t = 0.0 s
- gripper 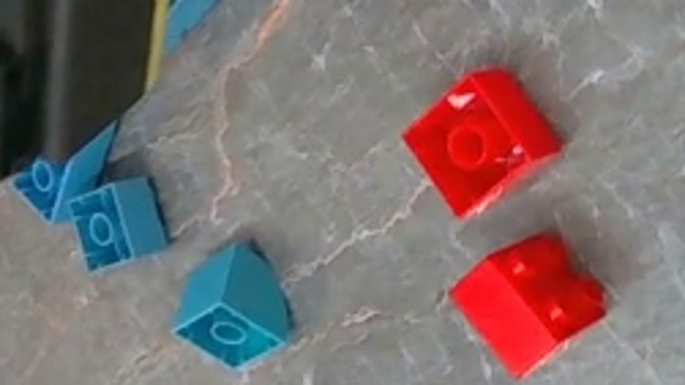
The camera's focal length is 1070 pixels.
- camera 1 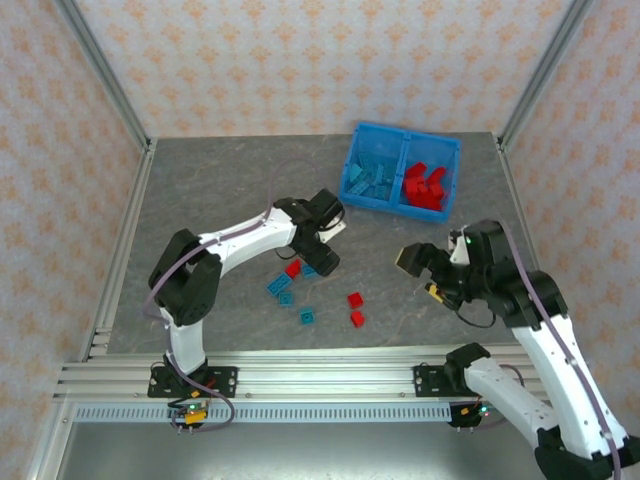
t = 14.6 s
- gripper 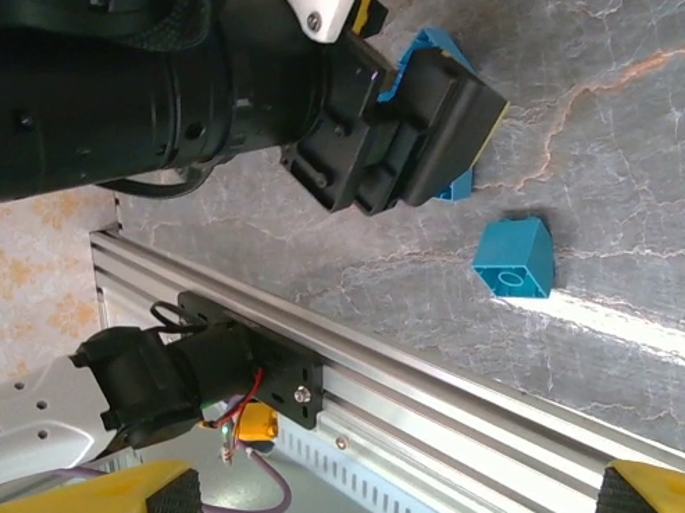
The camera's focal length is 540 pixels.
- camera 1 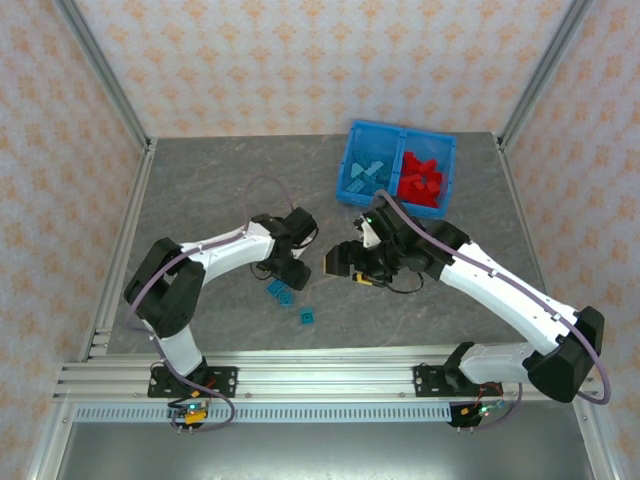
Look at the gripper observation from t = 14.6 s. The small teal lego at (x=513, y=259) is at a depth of 268 mm.
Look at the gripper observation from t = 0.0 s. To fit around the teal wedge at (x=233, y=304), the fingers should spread 43 mm.
